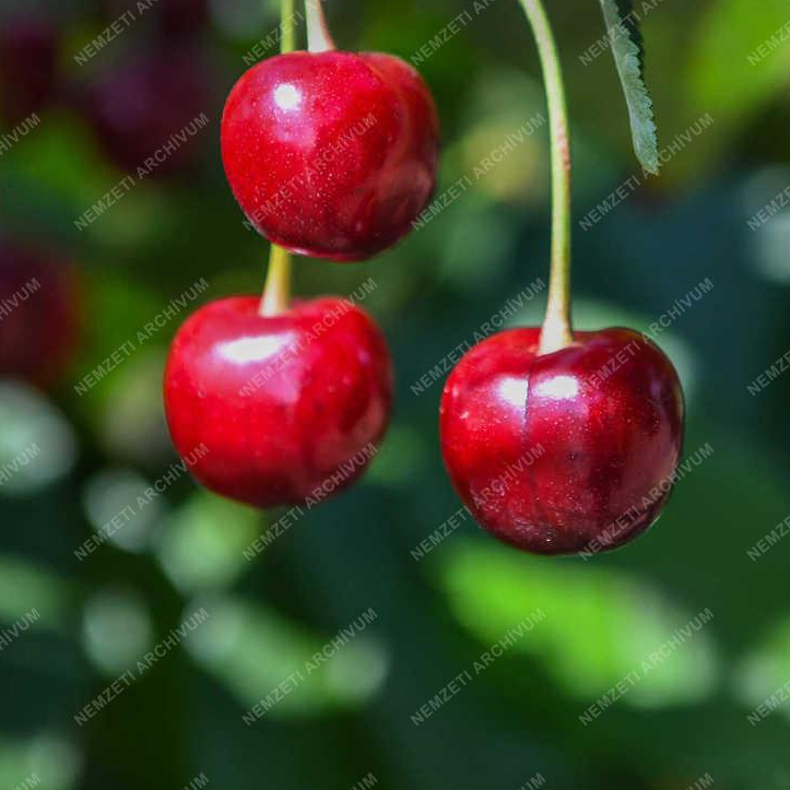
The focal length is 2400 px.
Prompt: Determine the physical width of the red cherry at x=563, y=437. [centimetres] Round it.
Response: 2 cm

